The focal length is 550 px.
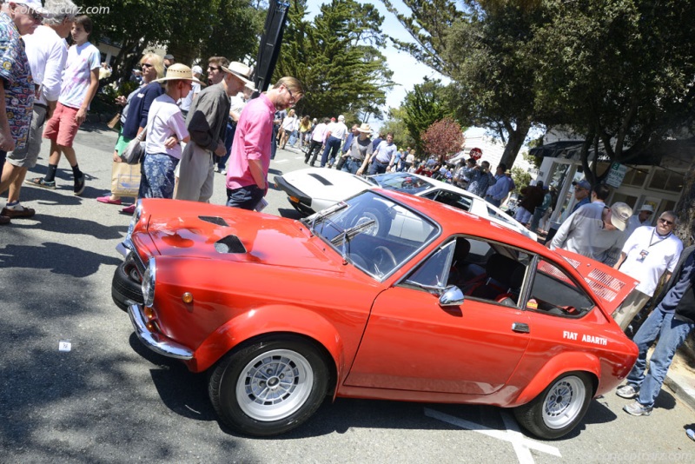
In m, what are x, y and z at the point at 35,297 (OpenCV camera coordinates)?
(-2.32, 0.49, 4.11)

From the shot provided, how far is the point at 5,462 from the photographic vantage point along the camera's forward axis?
2.51 m

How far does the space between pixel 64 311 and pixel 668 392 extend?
647 centimetres

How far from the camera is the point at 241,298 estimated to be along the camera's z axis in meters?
3.06

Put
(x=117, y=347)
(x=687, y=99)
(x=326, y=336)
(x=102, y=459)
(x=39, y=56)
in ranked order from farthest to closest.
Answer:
(x=687, y=99)
(x=39, y=56)
(x=117, y=347)
(x=326, y=336)
(x=102, y=459)

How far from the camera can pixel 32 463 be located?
2.54 m

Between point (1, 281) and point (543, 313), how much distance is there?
4096 millimetres

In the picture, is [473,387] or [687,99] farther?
[687,99]

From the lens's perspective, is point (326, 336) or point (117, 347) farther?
point (117, 347)

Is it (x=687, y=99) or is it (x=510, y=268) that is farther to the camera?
(x=687, y=99)

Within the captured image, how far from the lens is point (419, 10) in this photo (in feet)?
102

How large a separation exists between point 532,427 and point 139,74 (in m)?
18.7

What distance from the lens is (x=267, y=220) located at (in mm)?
4469

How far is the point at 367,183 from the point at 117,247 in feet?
18.9

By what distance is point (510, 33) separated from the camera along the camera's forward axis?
73.1 feet

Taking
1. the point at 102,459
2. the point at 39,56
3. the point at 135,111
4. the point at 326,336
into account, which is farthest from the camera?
the point at 135,111

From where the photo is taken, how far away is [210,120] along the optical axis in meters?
5.51

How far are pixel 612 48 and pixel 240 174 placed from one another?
12.6 m

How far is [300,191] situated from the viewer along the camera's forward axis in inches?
341

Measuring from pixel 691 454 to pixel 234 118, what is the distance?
7224mm

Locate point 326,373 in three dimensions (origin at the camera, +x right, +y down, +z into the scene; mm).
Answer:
(-127, 839, 3295)

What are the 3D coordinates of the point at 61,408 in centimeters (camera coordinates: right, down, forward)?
(-154, 95, 299)

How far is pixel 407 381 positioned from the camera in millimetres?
3641
